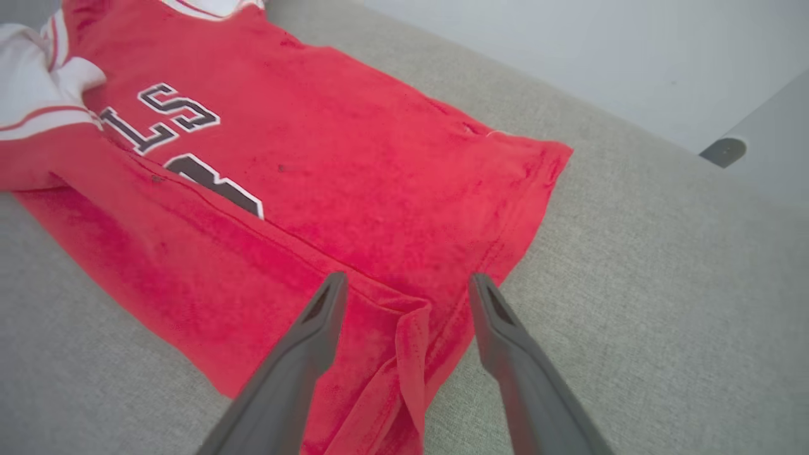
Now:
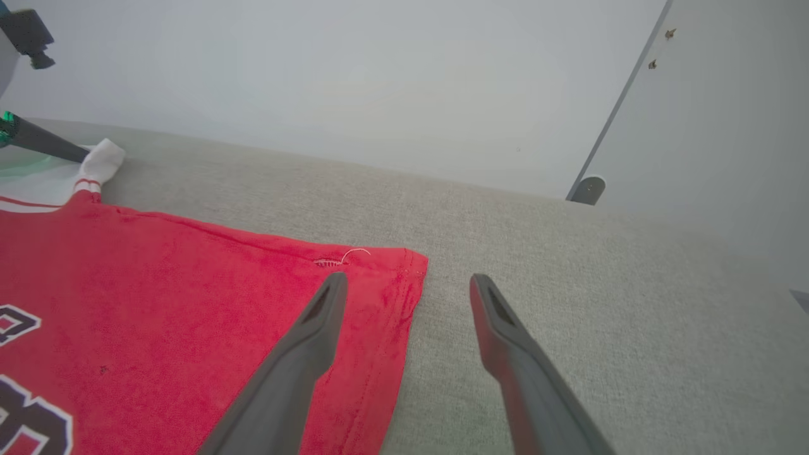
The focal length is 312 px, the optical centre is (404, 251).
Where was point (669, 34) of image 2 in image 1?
out of view
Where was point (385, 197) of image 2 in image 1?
[521, 108]
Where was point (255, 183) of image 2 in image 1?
[384, 58]
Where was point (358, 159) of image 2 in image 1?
[474, 48]
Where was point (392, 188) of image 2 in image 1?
[529, 98]
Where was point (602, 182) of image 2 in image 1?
[743, 147]
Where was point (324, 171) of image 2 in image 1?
[457, 59]
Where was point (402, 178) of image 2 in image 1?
[541, 88]
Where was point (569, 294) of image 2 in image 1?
[694, 269]
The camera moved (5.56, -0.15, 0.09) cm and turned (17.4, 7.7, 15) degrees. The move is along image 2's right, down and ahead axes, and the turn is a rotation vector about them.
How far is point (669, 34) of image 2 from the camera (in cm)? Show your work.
Same point in image 1: out of view, so can't triangulate
Estimated depth ≈ 38.5 cm
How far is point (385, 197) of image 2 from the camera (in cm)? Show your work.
Same point in image 1: (521, 108)
Lens distortion: small
Corrected for the turn = (521, 108) rotated by (-17.4, -7.7, -15) degrees = (443, 197)
Disparity in x = 443 - 385 = 58 px
Pixels from centre = 443 - 404 = 39 px
Depth = (focal length × move right - pixels from centre × move ahead) / disparity = (312 × 5.56 - 39 × 0.09) / 58 = (1734.72 - 3.51) / 58 = 1731.21 / 58 = 29.8 cm
